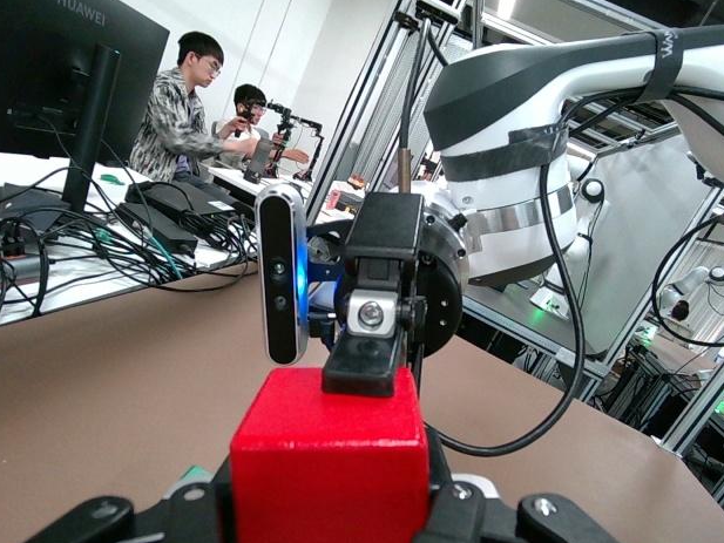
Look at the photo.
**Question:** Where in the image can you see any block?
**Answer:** (x=327, y=474)

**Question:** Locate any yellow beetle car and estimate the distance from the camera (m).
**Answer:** I'd need a view that shows the yellow beetle car, and this one doesn't.

